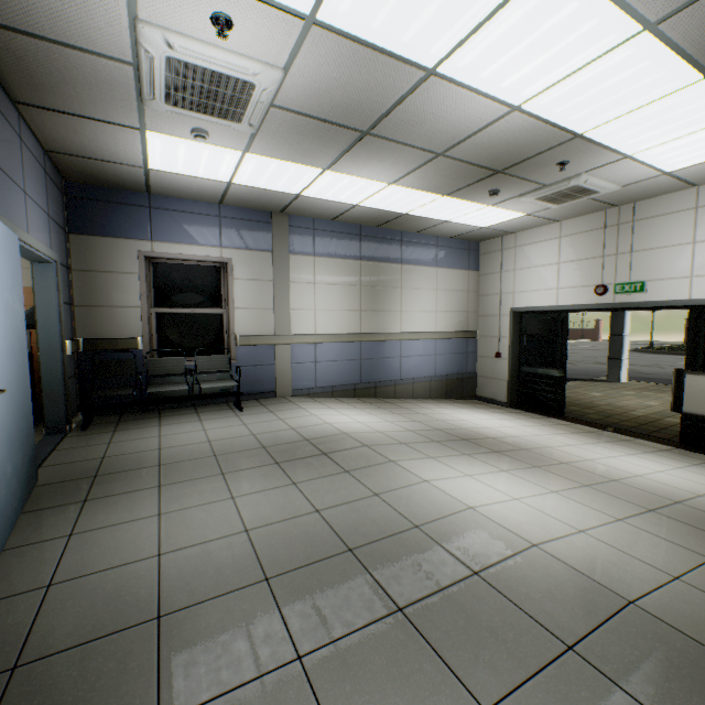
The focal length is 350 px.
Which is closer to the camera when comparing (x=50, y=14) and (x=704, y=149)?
(x=50, y=14)

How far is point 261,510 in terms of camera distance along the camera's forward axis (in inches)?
100

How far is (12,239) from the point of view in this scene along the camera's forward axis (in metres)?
2.65

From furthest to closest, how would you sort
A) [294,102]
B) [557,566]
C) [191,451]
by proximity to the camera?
[191,451], [294,102], [557,566]

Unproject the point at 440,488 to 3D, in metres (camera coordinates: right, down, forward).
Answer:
(0.72, 1.11, 2.88)

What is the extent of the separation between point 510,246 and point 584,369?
9370mm

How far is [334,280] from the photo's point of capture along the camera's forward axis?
6848mm

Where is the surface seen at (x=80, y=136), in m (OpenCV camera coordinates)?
(-2.81, -2.24, 3.65)

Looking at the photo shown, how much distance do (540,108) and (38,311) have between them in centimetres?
574

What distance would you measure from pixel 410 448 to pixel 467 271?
5877mm

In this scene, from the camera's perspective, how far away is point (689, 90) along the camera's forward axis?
298 cm

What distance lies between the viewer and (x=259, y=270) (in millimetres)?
6152

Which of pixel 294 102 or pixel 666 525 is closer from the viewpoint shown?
pixel 666 525

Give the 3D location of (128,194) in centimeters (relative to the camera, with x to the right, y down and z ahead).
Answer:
(-329, -232, 518)

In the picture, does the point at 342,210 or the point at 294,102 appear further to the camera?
the point at 342,210

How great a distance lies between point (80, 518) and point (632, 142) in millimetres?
6183

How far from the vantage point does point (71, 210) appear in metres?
4.88

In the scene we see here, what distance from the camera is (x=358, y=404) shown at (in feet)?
21.1

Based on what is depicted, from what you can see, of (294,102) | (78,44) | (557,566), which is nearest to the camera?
(557,566)

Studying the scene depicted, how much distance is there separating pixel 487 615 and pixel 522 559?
20.5 inches

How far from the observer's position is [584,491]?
3135 mm

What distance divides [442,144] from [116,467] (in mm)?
4683

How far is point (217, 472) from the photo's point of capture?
322cm
